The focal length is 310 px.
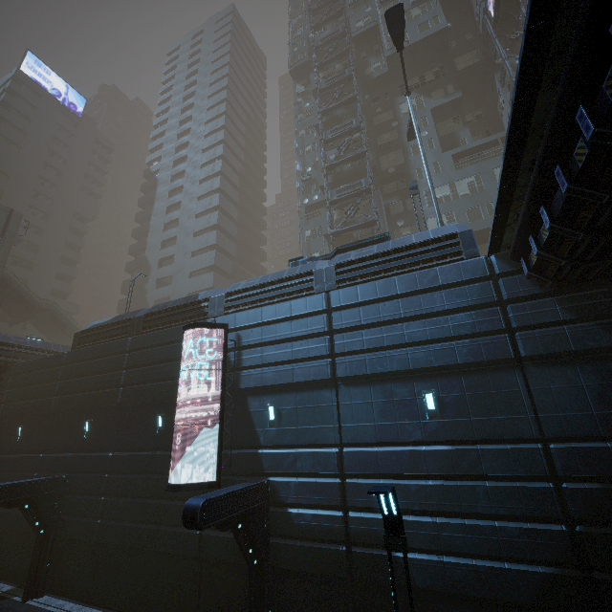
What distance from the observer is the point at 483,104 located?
33.7 meters

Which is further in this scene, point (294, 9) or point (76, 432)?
point (294, 9)

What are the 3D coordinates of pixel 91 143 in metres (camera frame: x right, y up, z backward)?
(-41.87, 31.62, -59.69)

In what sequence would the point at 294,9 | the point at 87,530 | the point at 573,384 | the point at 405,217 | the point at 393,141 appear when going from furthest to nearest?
the point at 294,9 > the point at 393,141 > the point at 405,217 > the point at 87,530 > the point at 573,384

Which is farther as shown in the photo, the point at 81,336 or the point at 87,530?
the point at 81,336

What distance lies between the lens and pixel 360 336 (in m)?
11.6

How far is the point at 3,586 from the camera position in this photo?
1526cm

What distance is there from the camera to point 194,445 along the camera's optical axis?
13.5m

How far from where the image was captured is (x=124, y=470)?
14461 mm

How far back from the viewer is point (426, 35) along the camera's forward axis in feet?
99.5

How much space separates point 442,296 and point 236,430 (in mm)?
9719

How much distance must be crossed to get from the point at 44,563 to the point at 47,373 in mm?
10439

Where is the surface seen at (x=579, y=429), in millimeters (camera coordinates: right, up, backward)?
(7470, -3377, -8344)

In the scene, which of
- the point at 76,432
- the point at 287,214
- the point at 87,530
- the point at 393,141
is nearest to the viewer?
the point at 87,530

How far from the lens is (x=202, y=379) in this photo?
46.6ft

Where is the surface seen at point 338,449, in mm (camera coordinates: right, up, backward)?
(1124, -5049, -10734)

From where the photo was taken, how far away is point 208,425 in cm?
1351

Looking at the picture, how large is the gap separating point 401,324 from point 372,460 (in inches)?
185

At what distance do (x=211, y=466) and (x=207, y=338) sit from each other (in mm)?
5564

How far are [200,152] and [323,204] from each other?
24978 millimetres

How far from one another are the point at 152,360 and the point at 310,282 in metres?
9.38

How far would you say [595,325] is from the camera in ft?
28.7
